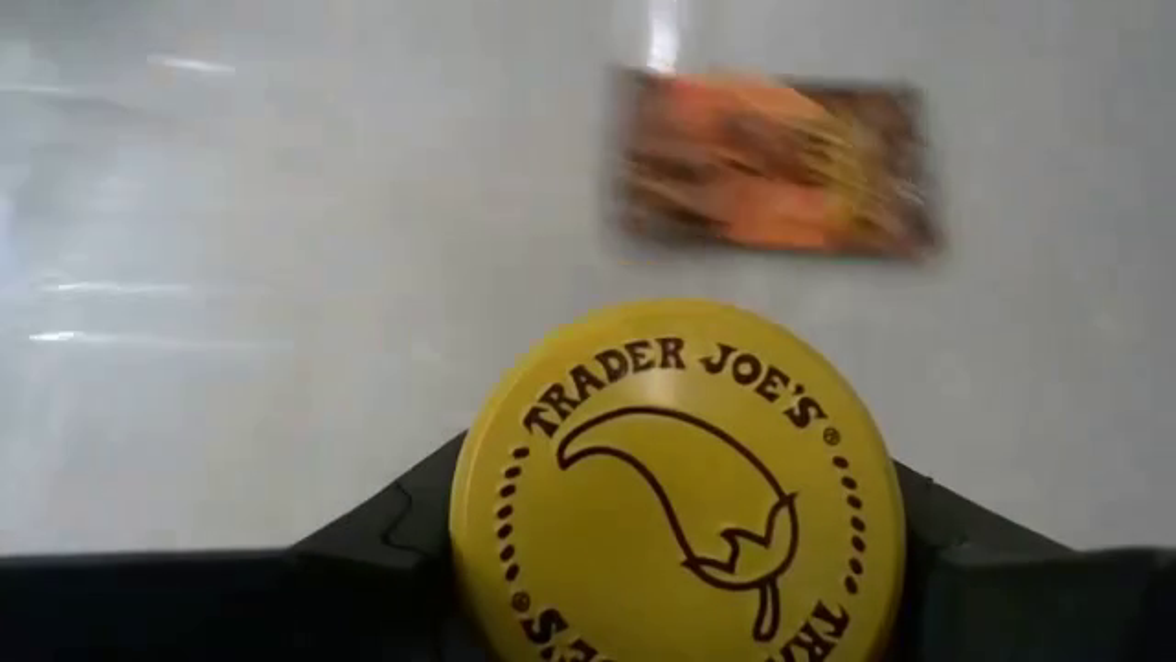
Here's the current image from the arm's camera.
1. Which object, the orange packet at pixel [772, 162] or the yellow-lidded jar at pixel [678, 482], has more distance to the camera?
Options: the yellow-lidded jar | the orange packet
the orange packet
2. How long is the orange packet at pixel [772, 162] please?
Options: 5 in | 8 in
5 in
